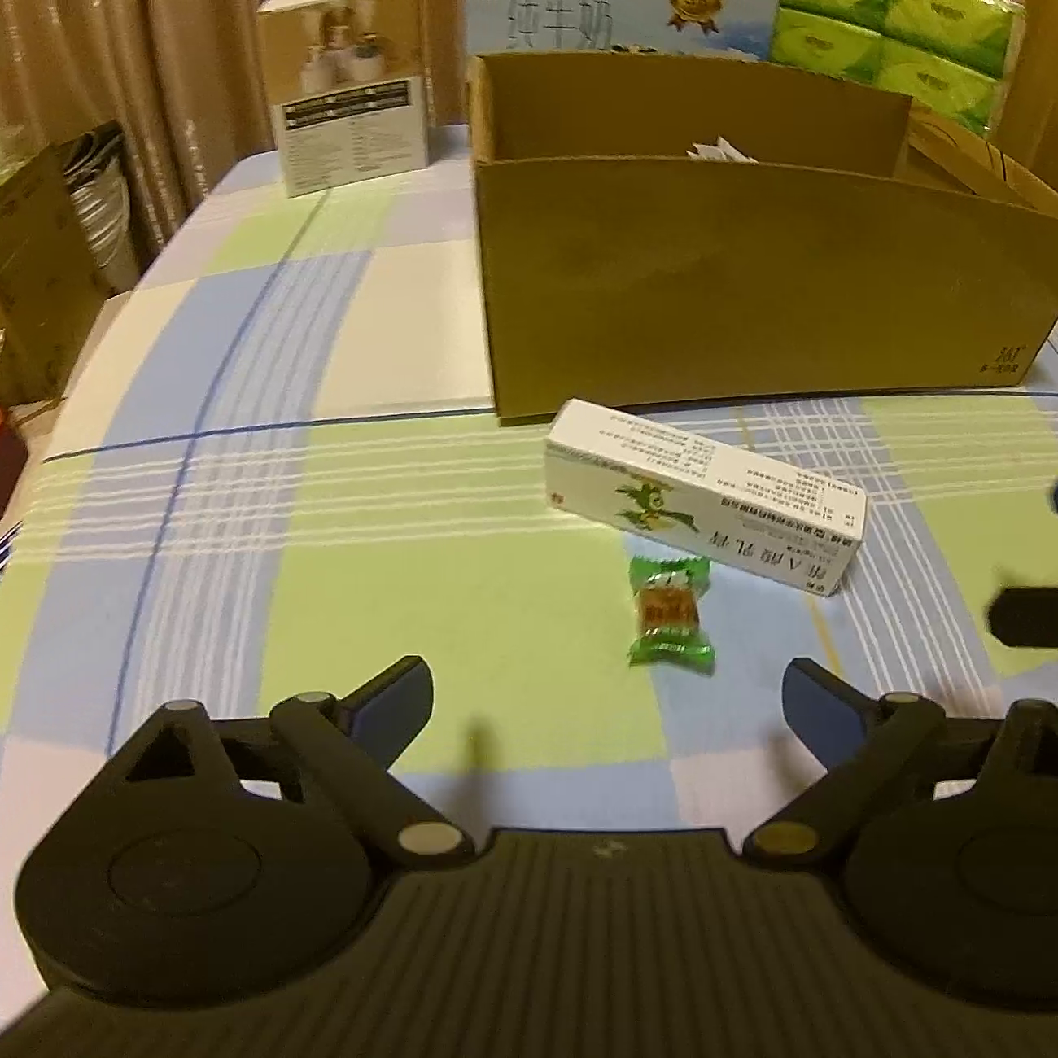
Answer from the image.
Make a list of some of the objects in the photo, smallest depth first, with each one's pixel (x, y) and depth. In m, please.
1. white medicine box: [762, 515]; 0.217 m
2. green wrapped candy: [666, 592]; 0.218 m
3. brown cardboard box: [344, 80]; 0.365 m
4. green tissue pack: [966, 95]; 0.415 m
5. green tissue pack: [803, 40]; 0.483 m

